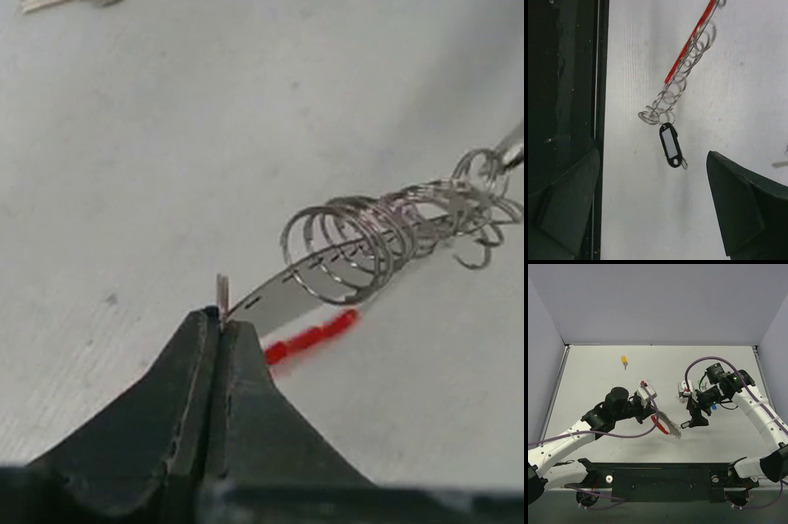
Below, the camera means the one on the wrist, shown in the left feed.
What's the depth to the surface at x=170, y=225?
0.349 m
What depth does the camera see the surface at x=467, y=152 at?
0.367 m
Calculate the distance from the surface at x=400, y=78 to the surface at x=75, y=71.
0.155 m
Estimate depth: the surface at x=400, y=78.
0.372 m
distance from camera to the surface at x=151, y=20?
0.369 m
Please tell me the depth of the surface at x=46, y=56 as seen from the camera.
0.361 m
Is the surface at x=75, y=71 less than 0.7 m from the camera?
yes
